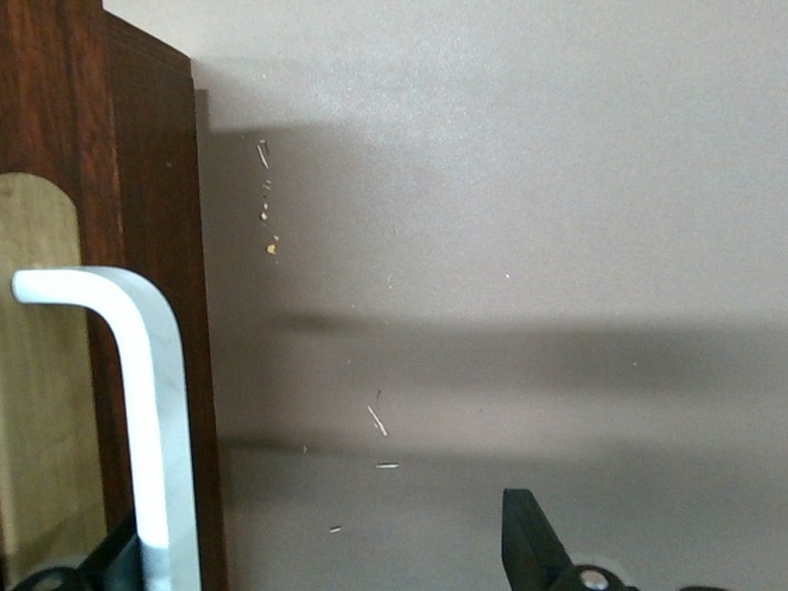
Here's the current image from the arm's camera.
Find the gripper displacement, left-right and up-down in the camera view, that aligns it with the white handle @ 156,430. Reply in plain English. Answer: 3.7 centimeters to the left and 3.7 centimeters up in the end effector's frame.
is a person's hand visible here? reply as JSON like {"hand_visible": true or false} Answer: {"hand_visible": false}
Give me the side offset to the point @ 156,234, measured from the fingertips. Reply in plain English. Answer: I'd say 8.4 centimeters to the left.
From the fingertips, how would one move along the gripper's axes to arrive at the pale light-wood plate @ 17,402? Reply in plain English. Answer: I'd say 7.4 centimeters to the left, 4.0 centimeters up and 3.5 centimeters back.
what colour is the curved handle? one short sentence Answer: The handle is white.
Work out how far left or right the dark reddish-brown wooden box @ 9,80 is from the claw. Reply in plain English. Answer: For the dark reddish-brown wooden box @ 9,80: 8.0 centimeters to the left.
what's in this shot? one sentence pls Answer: A wooden box-like object with a curved handle is at the left of a plain grey surface scattered with small bits of debris, and black gripper parts show at the bottom edge.
